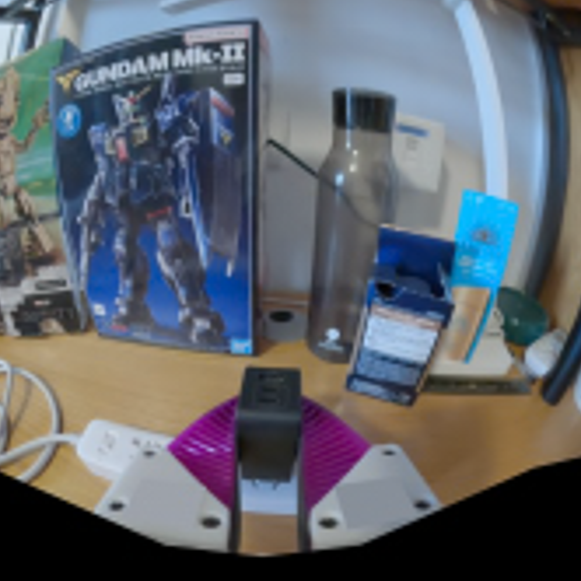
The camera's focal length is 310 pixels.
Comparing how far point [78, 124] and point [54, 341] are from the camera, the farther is point [54, 341].
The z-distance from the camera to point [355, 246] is 0.252 meters.
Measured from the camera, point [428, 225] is 0.408 meters away.
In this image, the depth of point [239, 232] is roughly 0.238 meters.
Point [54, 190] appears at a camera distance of 0.235 meters.
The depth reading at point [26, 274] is 0.254 meters.
